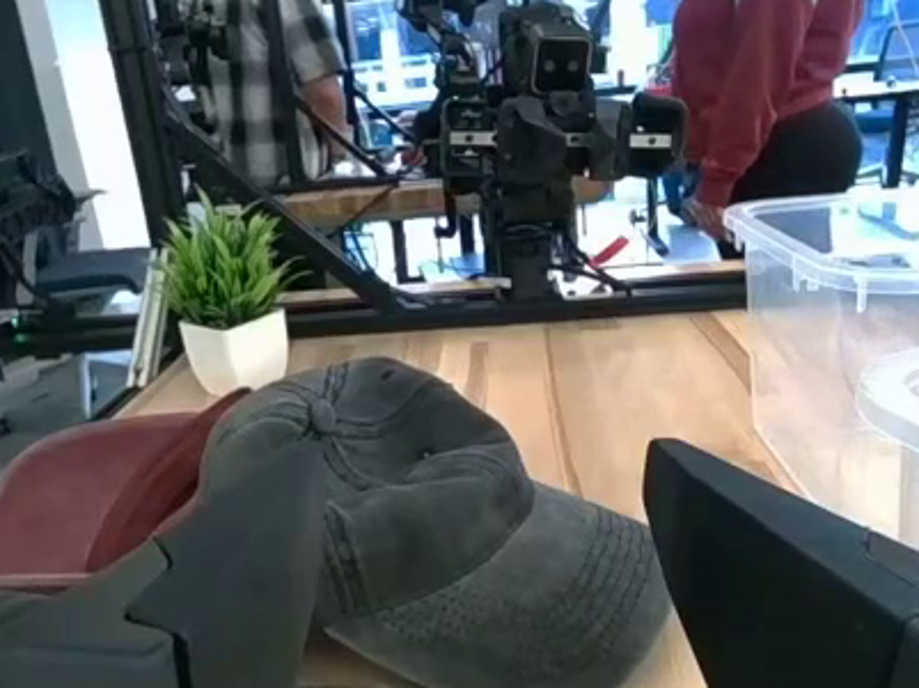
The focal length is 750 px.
Would a coin placed midway between the grey cap seen at (413, 507) and the maroon cap seen at (79, 496) be on the right of the maroon cap seen at (79, 496) in the photo?
A. no
B. yes
Answer:
B.
Which way, right or left in the camera view, would the grey cap seen at (413, 507) need to slide to close the horizontal gap with the maroon cap seen at (79, 496)?
A. left
B. right
Answer:
A.
